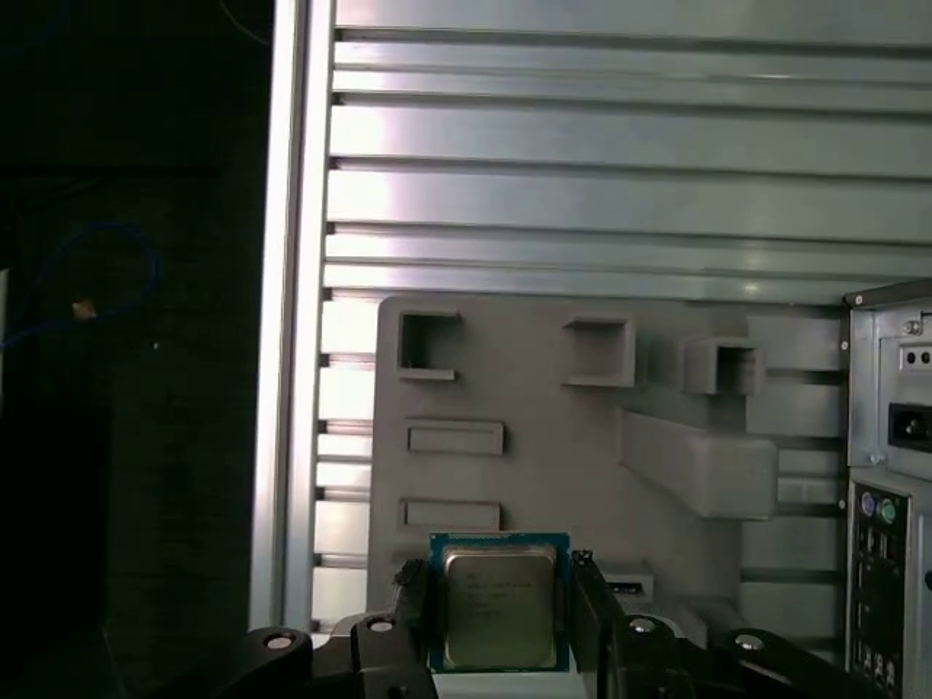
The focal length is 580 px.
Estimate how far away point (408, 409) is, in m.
0.337
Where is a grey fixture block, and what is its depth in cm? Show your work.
Position in the image: (720, 474)
Opposite edges: (687, 506), (703, 431)
Apparent size = √((703 − 687)² + (506 − 431)²) = 77 px
Real size ≈ 2.8 cm
Depth = focal length × real size ÷ apparent size = 580 × 2.8 ÷ 77 = 21.1 cm
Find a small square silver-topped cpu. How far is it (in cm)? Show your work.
Position in the image: (500, 589)
Opposite edges: (499, 548), (499, 667)
Apparent size = 667 − 548 = 119 px
Real size ≈ 3.1 cm
Depth = focal length × real size ÷ apparent size = 580 × 3.1 ÷ 119 = 15.1 cm
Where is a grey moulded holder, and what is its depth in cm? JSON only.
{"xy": [603, 338], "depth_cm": 33.6}
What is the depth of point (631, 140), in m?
0.347
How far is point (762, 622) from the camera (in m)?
0.340
